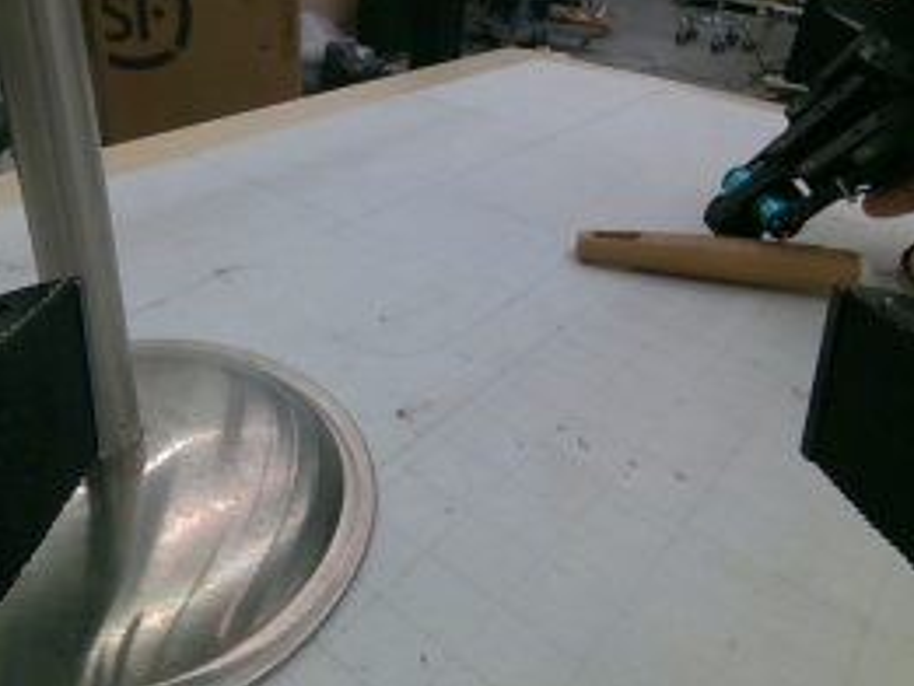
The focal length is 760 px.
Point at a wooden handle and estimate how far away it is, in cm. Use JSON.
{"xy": [698, 257], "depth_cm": 35.5}
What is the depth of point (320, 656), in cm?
17.8
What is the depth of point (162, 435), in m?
0.237
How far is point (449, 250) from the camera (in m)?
0.374
